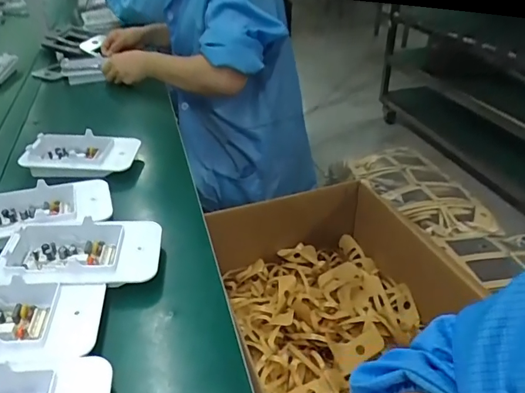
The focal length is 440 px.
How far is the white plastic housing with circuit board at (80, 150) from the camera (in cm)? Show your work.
Edges: (23, 151), (137, 153)
Real size ~ 17.9 cm
Apparent size = sqrt((137 - 23)**2 + (153 - 151)**2) = 114 px
Distance = focal length * real size / apparent size = 440 * 17.9 / 114 = 69.1 cm
